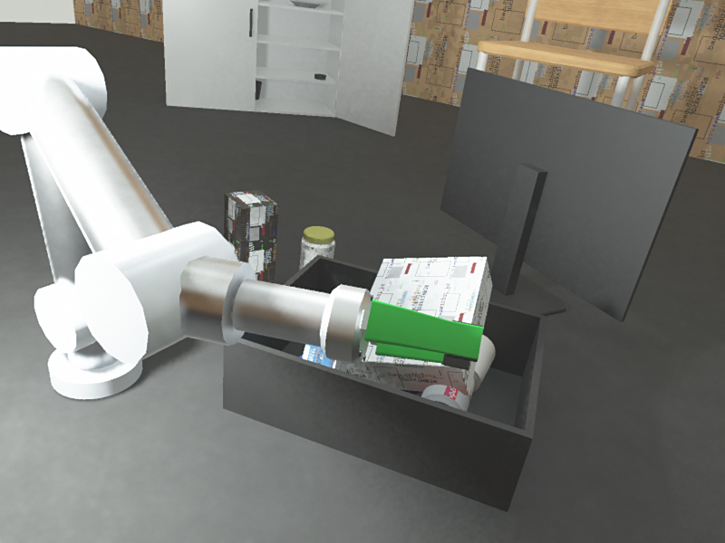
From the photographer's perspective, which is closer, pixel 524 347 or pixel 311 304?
pixel 311 304

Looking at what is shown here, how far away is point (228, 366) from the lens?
0.74 meters

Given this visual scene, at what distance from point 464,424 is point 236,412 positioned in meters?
0.32

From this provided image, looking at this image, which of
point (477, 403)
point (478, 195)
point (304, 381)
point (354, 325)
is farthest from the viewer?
point (478, 195)

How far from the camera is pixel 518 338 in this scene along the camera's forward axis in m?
0.90

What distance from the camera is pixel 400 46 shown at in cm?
225.8

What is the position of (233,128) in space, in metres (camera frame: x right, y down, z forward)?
(-0.516, -0.573, 2.207)

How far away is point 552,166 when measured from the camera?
1047mm

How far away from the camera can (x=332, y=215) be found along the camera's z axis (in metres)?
1.48

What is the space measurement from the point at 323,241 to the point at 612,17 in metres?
1.28

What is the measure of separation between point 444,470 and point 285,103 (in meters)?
2.35

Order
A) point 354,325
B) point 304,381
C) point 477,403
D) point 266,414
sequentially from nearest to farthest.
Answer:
1. point 354,325
2. point 304,381
3. point 266,414
4. point 477,403

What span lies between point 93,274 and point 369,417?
0.39m

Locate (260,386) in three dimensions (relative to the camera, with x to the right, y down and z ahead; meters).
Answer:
(-0.136, 0.154, 0.735)

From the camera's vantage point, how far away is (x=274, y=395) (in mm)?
733

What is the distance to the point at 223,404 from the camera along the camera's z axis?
2.539 feet

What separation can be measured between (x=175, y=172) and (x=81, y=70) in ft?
3.38

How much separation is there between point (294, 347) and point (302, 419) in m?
0.21

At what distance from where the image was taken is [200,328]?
0.44 metres

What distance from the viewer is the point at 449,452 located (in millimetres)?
670

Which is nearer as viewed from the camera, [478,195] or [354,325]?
[354,325]

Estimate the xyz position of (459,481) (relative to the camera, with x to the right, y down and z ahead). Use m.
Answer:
(0.119, 0.260, 0.682)

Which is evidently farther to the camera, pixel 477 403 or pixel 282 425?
pixel 477 403
